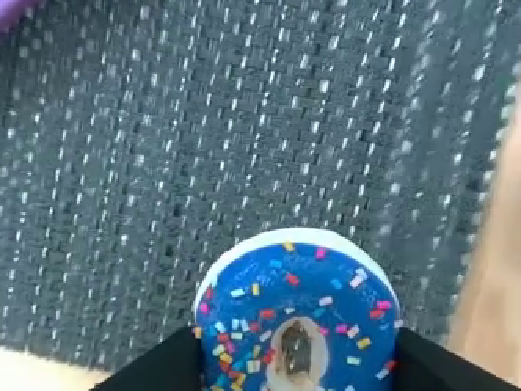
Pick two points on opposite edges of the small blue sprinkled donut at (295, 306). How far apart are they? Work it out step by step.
True span ≈ 3.6 cm
Opposite edges: (205, 367), (393, 345)
Apparent span = √((393 - 205)² + (367 - 345)²) = 189 px
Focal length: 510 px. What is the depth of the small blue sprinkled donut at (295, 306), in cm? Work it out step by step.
Distance from the camera = focal length × true span / apparent span = 510 × 3.6 / 189 = 9.7 cm
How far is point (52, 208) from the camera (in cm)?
13.5
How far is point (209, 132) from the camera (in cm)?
12.9
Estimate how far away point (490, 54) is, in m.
0.121
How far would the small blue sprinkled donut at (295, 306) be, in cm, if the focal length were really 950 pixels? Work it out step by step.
Distance from the camera = focal length × true span / apparent span = 950 × 3.6 / 189 = 18.1 cm
